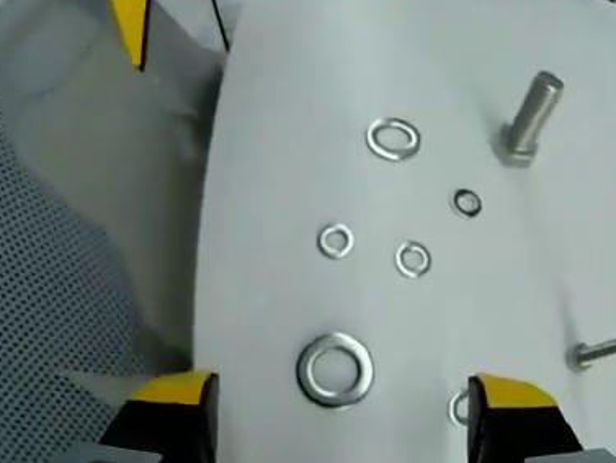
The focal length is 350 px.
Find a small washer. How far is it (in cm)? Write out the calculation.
Pixel: (389, 123)
Edges: (366, 139), (419, 139)
Size in the image = 419 − 366 = 53 px
Real size ≈ 3.5 cm
Depth = focal length × real size ÷ size in the image = 350 × 3.5 ÷ 53 = 23.1 cm
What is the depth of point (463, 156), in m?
0.210
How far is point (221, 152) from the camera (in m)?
0.216
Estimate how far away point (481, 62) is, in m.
0.260
